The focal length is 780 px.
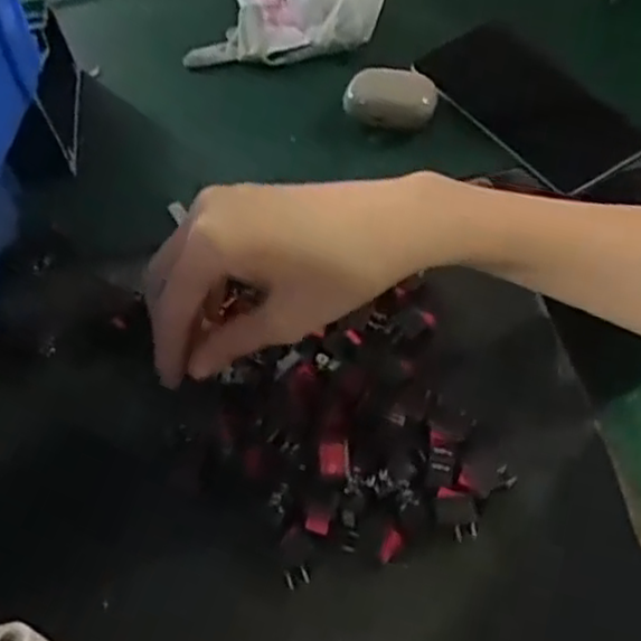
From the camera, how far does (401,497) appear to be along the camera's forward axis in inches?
13.83

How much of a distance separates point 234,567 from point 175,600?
3.0 centimetres

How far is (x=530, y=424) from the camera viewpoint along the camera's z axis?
0.38 meters

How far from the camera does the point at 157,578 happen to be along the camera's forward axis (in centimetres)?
36.4

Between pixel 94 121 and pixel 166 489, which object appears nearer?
pixel 166 489

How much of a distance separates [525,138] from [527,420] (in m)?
0.29

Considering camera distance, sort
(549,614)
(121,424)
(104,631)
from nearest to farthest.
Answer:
(549,614), (104,631), (121,424)

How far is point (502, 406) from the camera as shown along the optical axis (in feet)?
1.26

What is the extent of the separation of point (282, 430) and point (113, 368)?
103 millimetres

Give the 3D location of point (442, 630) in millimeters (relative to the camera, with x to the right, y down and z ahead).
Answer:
(52, 131, 327)

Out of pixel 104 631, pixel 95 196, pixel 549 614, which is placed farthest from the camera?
pixel 95 196

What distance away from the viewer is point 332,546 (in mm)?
351

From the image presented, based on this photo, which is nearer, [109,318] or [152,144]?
[109,318]

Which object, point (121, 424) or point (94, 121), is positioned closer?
point (121, 424)

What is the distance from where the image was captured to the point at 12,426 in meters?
0.42

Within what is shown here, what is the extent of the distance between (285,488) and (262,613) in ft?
0.18

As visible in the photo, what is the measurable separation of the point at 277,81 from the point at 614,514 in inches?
14.10

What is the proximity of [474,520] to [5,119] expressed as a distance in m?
0.28

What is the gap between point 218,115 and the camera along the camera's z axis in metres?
0.53

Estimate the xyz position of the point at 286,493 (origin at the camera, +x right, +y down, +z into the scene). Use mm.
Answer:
(-15, 78, 357)

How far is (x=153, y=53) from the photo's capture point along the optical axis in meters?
0.58

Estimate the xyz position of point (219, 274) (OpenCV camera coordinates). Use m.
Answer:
(-0.038, -0.018, 0.306)

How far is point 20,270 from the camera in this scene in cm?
46.9
